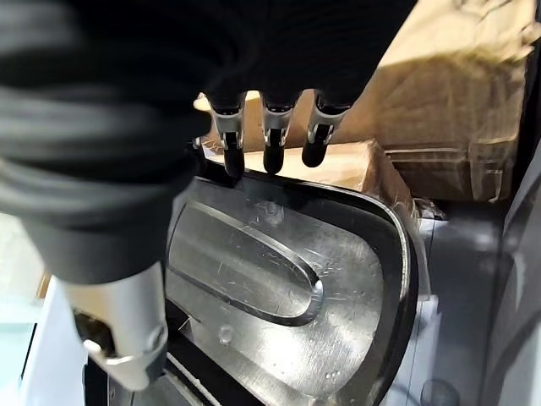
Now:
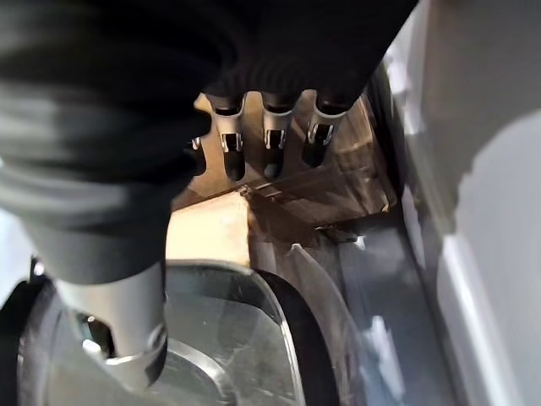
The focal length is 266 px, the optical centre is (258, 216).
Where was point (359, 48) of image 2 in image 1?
on the gripper
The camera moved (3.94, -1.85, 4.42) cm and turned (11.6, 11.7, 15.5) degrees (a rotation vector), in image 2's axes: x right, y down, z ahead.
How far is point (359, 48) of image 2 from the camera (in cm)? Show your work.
Same point in image 1: it moves with the camera, so can't triangulate
Depth ≈ 7.4 cm
